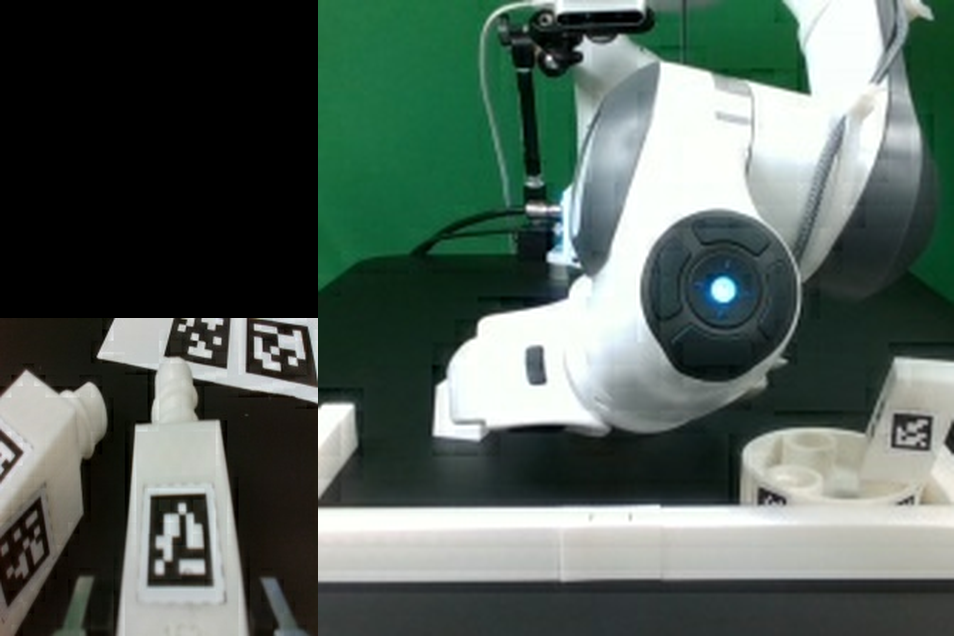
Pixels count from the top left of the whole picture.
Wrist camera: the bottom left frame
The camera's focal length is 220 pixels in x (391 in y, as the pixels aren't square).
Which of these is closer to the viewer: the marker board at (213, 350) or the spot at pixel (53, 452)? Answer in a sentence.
Comparing how far the marker board at (213, 350) and the spot at pixel (53, 452) are from the camera, the nearer is the spot at pixel (53, 452).
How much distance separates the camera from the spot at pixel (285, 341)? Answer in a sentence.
From the viewpoint of this photo, the spot at pixel (285, 341) is 17.6 cm away.
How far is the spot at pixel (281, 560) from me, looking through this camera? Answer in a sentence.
The z-distance from the camera to the spot at pixel (281, 560) is 10.5 cm.
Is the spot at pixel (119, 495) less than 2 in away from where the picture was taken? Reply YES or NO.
NO
